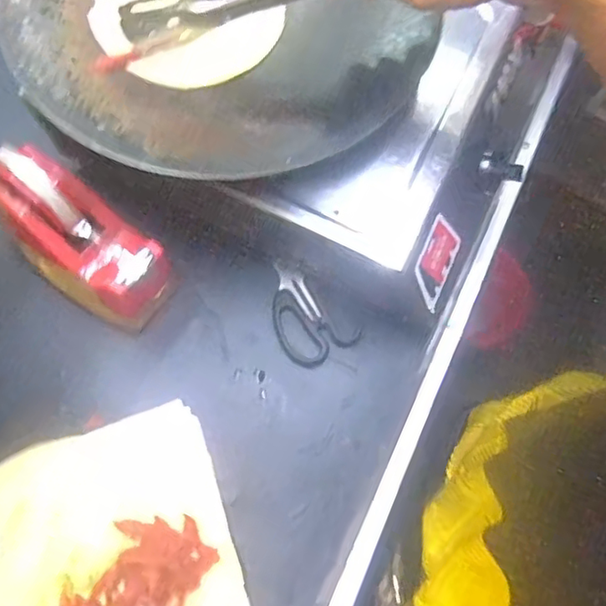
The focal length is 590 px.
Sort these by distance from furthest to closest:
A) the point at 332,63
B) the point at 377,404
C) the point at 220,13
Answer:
1. the point at 377,404
2. the point at 332,63
3. the point at 220,13

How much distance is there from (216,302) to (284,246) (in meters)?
0.081

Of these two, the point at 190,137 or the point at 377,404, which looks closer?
the point at 190,137

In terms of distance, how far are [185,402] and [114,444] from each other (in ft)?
0.217

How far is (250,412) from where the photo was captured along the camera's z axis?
0.526 meters

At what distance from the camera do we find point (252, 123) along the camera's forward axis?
0.439 m

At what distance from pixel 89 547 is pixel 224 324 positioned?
20.4 cm

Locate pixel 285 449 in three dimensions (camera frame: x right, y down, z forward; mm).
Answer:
(-15, 124, 520)

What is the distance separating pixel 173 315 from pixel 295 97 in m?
0.225

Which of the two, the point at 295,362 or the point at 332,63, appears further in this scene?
the point at 295,362

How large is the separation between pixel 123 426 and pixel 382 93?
0.347 metres

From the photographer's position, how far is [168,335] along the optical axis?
544 mm

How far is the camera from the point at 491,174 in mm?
497

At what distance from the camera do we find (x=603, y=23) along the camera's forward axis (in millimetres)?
371

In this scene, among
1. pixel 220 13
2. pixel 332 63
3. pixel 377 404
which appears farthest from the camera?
pixel 377 404

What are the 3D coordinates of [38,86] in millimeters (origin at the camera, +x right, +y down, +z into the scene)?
(-189, -154, 413)

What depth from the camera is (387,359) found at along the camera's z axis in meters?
0.543

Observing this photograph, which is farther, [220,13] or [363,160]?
[363,160]

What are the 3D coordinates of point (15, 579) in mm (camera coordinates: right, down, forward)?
(-214, 205, 460)

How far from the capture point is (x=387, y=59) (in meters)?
0.447

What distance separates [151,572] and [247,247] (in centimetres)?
27.6

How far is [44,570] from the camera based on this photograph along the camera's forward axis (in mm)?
465

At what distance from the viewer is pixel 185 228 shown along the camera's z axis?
0.546 meters
